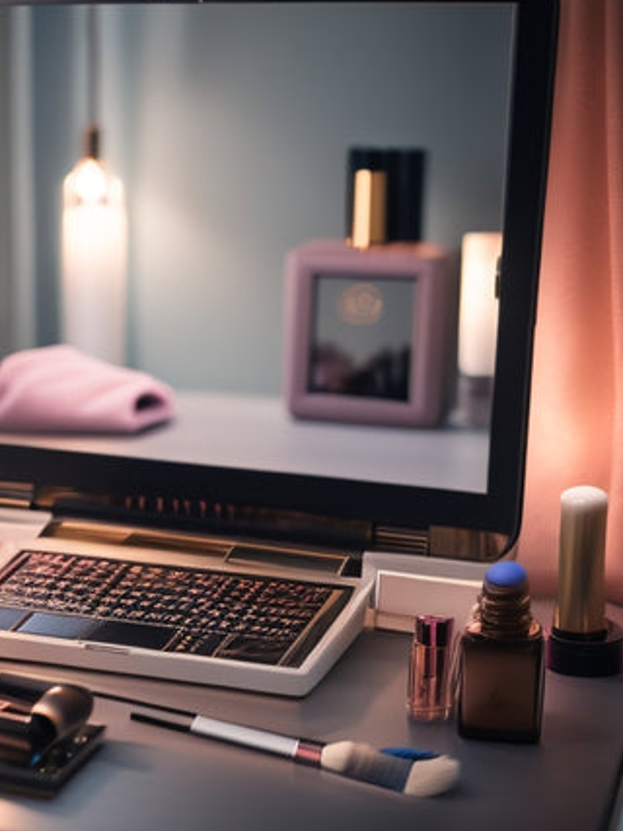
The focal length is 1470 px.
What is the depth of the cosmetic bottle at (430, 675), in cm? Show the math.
Edge pixels: (434, 615), (427, 722)
Real size across the line of sight ~ 7.2 cm
Apparent size = sqrt((434 - 427)**2 + (722 - 615)**2) = 107 px
Distance = focal length * real size / apparent size = 1470 * 7.2 / 107 = 98.9 cm
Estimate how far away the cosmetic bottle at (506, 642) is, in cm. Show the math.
Edge pixels: (505, 561), (499, 742)
Real size across the line of sight ~ 11.9 cm
Apparent size = sqrt((505 - 499)**2 + (742 - 561)**2) = 181 px
Distance = focal length * real size / apparent size = 1470 * 11.9 / 181 = 96.6 cm
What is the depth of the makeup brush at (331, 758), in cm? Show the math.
Edge pixels: (130, 717), (459, 777)
Real size across the line of sight ~ 20.6 cm
Apparent size = sqrt((459 - 130)**2 + (777 - 717)**2) = 334 px
Distance = focal length * real size / apparent size = 1470 * 20.6 / 334 = 90.7 cm
